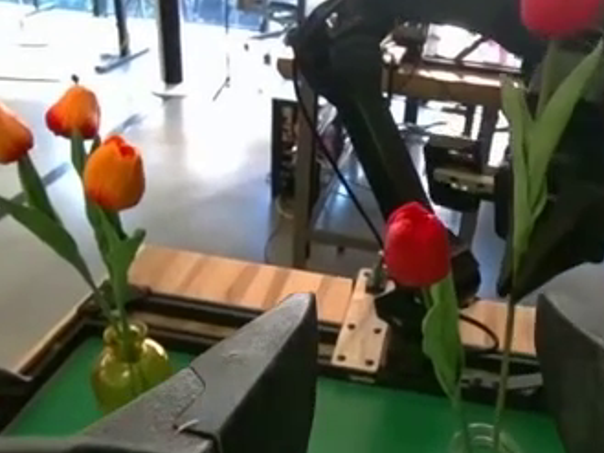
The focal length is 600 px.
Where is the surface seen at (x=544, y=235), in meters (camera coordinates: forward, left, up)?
(0.322, -0.137, -0.005)

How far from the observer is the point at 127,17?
4437mm

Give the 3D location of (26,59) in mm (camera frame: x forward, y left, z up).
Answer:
(4362, 1897, 1167)

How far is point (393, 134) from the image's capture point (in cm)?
56.4

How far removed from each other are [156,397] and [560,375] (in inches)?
2.34

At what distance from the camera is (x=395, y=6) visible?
50.6cm

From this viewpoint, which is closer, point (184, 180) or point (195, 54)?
point (184, 180)

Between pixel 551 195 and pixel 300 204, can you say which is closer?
pixel 551 195

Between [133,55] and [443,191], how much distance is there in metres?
4.474

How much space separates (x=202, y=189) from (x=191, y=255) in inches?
79.71

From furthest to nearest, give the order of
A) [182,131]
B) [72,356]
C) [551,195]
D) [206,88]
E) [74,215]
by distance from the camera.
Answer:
[206,88], [182,131], [74,215], [72,356], [551,195]

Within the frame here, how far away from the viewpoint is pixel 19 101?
369.5 cm

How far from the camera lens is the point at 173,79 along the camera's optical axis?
389.5cm

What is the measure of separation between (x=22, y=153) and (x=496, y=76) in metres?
1.656

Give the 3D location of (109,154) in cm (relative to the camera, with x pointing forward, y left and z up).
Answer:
(35.7, 10.9, 4.1)

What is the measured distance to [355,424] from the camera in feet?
1.924

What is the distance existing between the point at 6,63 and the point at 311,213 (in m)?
3.144

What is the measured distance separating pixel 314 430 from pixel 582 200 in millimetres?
363

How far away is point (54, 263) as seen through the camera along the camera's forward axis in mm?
2321

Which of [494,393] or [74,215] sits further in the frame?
[74,215]

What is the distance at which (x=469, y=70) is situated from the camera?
1858 millimetres

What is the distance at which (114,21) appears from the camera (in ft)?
14.035

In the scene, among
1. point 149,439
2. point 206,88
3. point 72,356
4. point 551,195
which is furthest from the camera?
point 206,88
